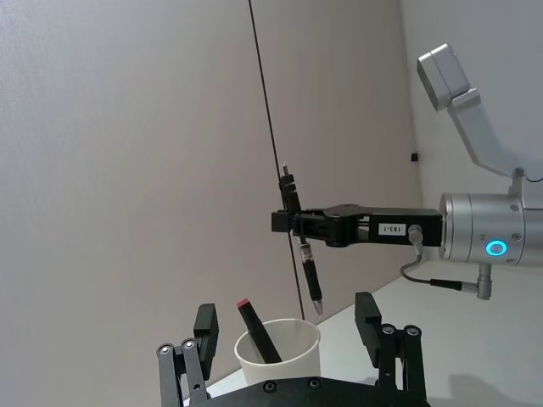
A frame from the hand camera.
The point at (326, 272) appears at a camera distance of 24 inches.
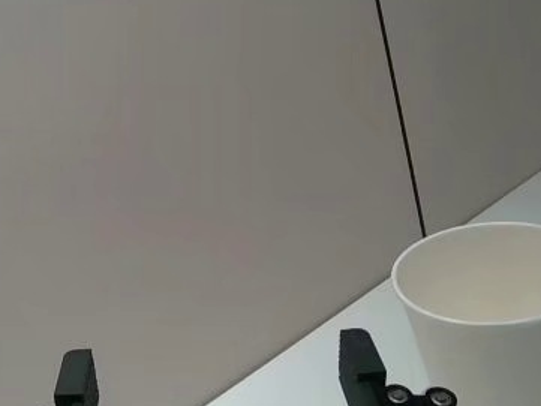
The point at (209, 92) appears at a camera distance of 15 inches.
